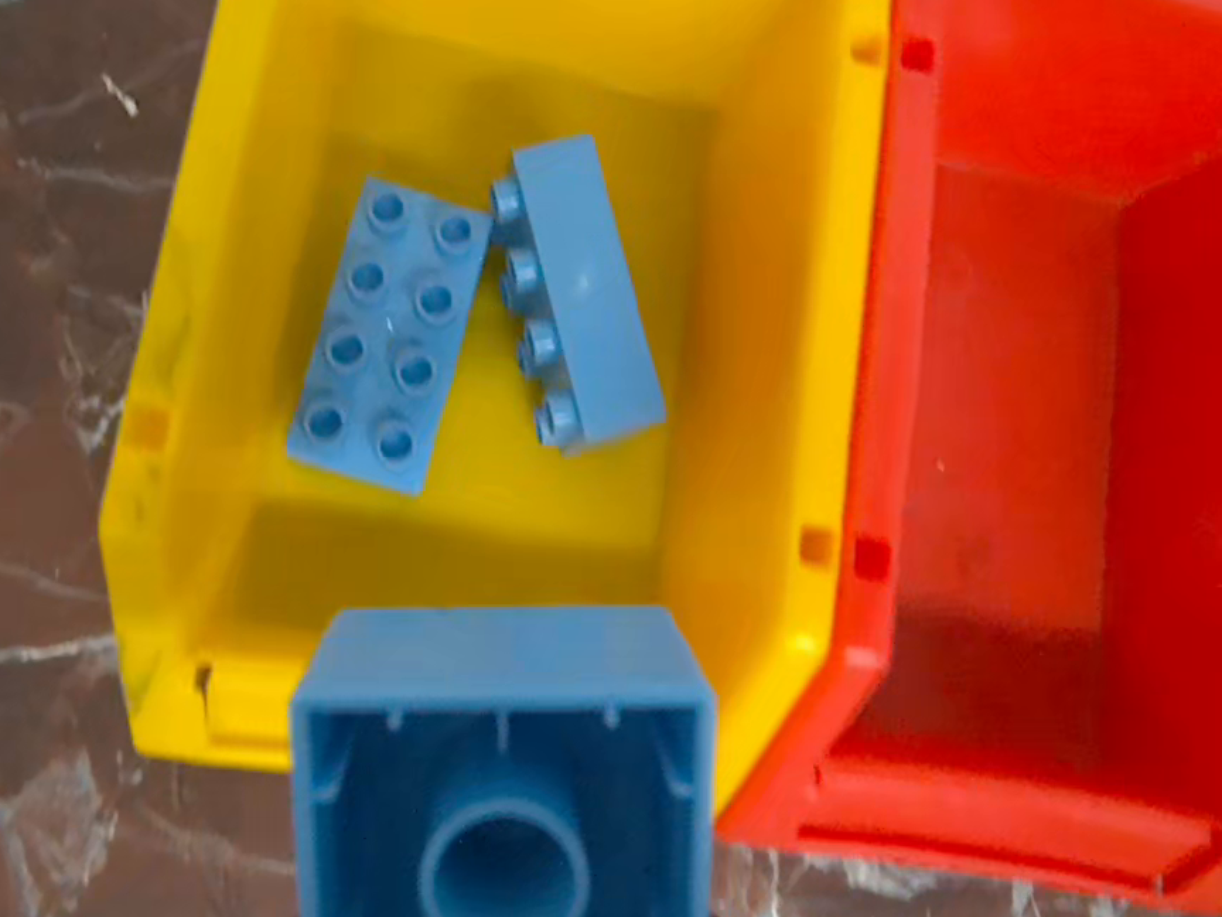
Query: If a crop mistakenly cut the blue brick at pixel 376,372 out of the photo, which half was kept, right or left?
Result: right
Query: If the red bin at pixel 1130,685 slid sideways at a constant speed, which way, right or left, would get it out of the photo later?
Result: left
Query: Which fits the blank to make this false, closer to or farther from: 'the light blue lego at pixel 499,743 is ___ the camera than the blue brick at pixel 376,372'?
Result: farther from
Query: In a Cartesian frame with y pointing up over the image, would subtracting the y of the light blue lego at pixel 499,743 from the y of the blue brick at pixel 376,372 give a negative or positive number?
Result: positive
Query: In a depth map coloured red for near and blue for far, would the blue brick at pixel 376,372 be bluer than the light blue lego at pixel 499,743?
Result: yes
Query: If a gripper is opened to exactly fit the red bin at pixel 1130,685 and then used on the blue brick at pixel 376,372, would the opening be too wide or too narrow?
Result: too wide
